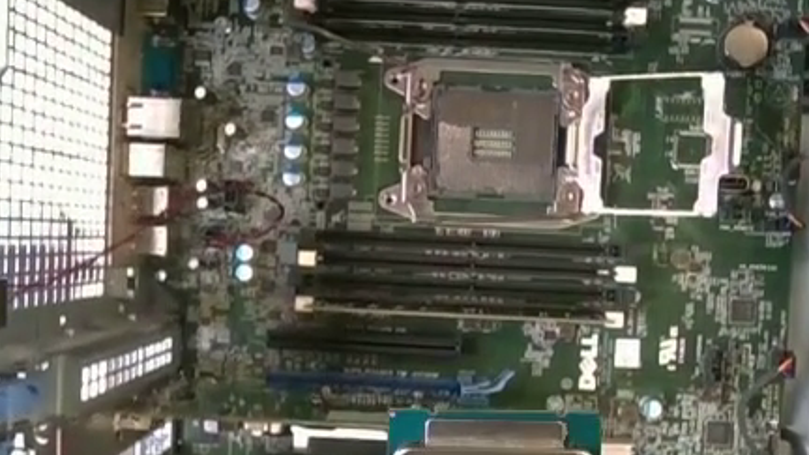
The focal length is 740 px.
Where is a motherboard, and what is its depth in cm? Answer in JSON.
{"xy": [482, 175], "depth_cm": 34.4}
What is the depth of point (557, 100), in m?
0.34
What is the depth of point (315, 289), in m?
0.34
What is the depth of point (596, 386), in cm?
35.2
